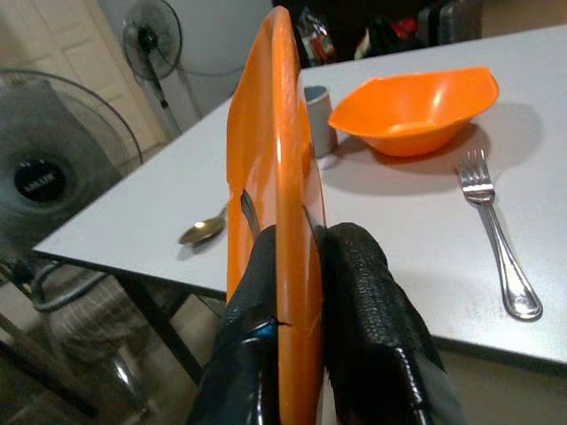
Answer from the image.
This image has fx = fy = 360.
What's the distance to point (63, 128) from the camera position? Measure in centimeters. around 80.9 centimetres
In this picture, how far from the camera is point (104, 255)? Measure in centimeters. around 44.5 centimetres
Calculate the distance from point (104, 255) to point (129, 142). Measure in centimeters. around 50.5 centimetres
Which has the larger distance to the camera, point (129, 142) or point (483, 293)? point (129, 142)
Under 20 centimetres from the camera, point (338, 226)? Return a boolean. true
